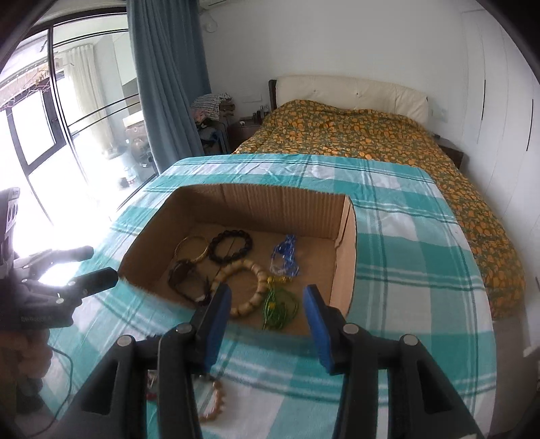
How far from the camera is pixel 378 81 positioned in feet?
4.719

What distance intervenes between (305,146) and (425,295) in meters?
1.394

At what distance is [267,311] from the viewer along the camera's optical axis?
242mm

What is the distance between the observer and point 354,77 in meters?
1.560

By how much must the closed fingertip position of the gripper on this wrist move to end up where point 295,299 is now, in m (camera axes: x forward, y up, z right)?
(0.133, -0.049, 0.037)

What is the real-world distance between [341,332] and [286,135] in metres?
1.770

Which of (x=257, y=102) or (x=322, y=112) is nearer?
(x=322, y=112)

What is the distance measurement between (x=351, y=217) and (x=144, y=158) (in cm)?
262.6

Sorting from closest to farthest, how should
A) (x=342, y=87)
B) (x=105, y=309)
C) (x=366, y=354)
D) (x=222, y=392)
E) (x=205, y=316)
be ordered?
1. (x=366, y=354)
2. (x=205, y=316)
3. (x=222, y=392)
4. (x=105, y=309)
5. (x=342, y=87)

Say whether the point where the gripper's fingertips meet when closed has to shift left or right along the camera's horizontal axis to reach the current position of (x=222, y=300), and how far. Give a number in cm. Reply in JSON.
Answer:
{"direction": "left", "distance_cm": 2.5}

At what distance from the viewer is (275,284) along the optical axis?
273 mm

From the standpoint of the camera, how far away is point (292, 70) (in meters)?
1.720

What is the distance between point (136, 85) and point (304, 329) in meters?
3.019

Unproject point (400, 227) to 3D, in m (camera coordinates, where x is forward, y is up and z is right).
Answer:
(0.334, 0.011, 0.253)

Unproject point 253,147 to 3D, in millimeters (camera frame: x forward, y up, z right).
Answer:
(1486, 660, -97)

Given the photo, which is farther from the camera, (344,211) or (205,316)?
(344,211)

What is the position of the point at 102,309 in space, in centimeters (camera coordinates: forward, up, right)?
(27.5, -13.9, -30.2)

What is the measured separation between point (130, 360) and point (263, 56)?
2582 millimetres

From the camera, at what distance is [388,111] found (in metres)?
1.558

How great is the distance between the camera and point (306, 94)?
1.749 meters

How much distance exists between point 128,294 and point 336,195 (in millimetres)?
380

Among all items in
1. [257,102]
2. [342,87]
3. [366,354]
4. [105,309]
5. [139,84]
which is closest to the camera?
[366,354]

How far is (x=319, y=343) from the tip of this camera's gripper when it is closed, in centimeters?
5.4

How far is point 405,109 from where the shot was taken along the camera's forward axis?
1479mm

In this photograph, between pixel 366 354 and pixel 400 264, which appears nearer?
pixel 366 354

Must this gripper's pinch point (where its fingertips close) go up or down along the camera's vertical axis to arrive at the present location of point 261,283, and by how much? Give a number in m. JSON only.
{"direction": "down", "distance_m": 0.030}

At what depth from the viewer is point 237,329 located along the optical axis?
0.589ft
